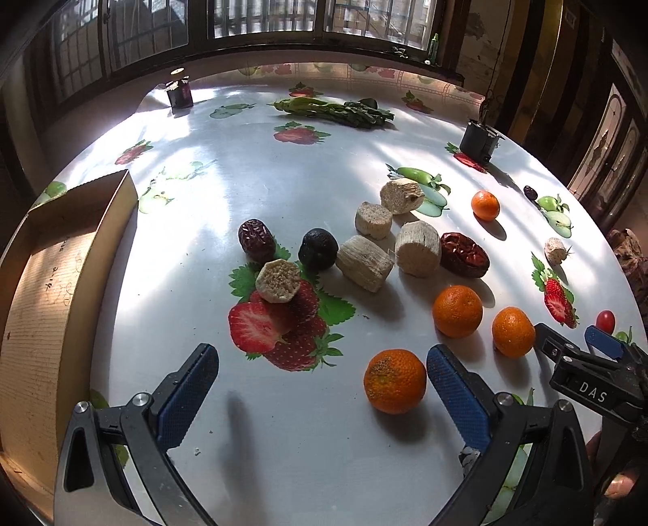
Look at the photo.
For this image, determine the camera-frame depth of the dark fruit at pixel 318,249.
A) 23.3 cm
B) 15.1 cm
B)
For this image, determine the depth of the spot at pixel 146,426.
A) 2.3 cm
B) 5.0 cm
B)
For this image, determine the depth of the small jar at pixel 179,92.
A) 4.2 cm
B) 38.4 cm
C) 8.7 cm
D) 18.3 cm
B)
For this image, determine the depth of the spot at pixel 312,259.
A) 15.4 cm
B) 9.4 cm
A)
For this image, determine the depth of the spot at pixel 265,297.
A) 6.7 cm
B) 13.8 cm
B)
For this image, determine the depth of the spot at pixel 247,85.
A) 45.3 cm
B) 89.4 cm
A)
